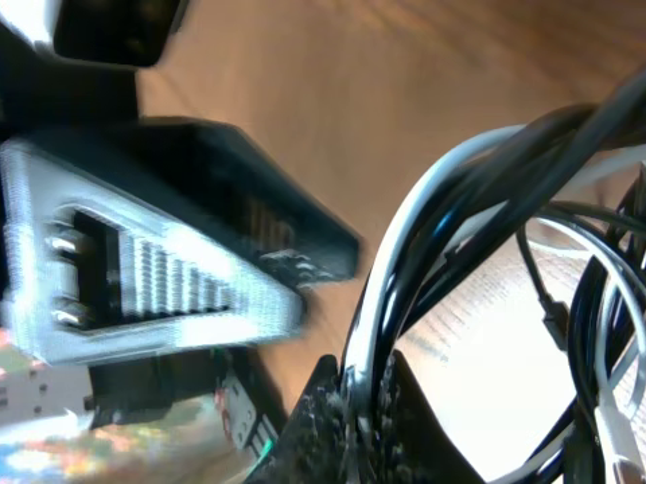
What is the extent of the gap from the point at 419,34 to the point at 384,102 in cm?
5.7

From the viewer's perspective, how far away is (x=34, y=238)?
0.380ft

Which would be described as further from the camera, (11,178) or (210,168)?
(210,168)

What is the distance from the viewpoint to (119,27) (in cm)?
13.7

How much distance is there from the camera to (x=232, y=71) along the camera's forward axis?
0.54 meters

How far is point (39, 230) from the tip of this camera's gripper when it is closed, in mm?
89

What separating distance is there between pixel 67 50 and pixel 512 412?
0.29 metres

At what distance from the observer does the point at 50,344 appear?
0.12 meters

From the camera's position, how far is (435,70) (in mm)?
316

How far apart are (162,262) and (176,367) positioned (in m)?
0.42

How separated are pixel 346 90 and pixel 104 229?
312 mm

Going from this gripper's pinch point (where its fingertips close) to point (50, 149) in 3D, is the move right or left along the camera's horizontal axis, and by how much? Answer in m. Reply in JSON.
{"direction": "left", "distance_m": 0.075}

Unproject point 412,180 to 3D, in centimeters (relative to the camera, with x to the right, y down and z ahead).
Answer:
(7.0, -4.7, 33.4)

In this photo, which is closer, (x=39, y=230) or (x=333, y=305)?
(x=39, y=230)

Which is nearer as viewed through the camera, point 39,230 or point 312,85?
point 39,230

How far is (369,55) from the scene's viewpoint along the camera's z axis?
0.37 metres

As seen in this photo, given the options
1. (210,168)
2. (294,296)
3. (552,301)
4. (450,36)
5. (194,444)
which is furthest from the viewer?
(194,444)

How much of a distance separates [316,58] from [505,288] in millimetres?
280

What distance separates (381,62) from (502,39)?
0.11 m

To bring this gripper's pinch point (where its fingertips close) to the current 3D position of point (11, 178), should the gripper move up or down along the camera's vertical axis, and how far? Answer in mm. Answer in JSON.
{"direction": "up", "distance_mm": 50}

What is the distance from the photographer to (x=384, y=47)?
0.35m

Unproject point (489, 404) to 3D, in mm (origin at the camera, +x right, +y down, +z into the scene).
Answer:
(113, 109, 288)

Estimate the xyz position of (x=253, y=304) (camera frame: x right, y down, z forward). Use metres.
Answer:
(-0.016, 0.015, 0.106)

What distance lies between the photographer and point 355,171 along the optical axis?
381 mm

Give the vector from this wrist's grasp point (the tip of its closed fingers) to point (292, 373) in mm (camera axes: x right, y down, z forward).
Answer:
(-36, 103, 366)

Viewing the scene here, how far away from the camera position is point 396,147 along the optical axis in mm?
345

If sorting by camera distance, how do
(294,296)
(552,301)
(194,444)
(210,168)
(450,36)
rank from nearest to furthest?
(294,296) < (210,168) < (552,301) < (450,36) < (194,444)
